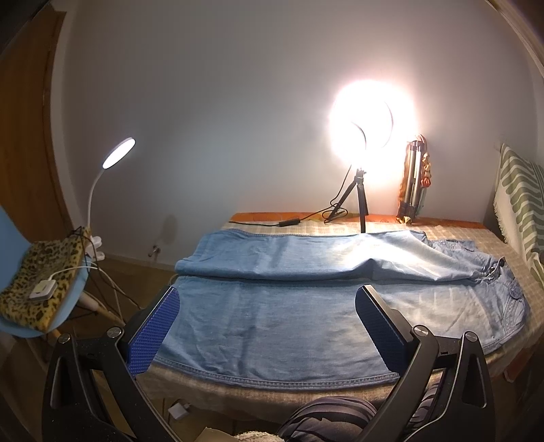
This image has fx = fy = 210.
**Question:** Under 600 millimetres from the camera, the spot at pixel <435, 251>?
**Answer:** yes

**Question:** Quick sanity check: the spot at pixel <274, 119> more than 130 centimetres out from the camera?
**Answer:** no

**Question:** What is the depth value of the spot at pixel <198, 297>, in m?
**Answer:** about 0.39 metres

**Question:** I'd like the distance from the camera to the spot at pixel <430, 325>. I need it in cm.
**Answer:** about 26 centimetres

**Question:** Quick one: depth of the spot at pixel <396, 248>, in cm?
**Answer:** about 47 centimetres

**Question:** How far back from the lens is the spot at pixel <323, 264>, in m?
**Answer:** about 0.45 metres

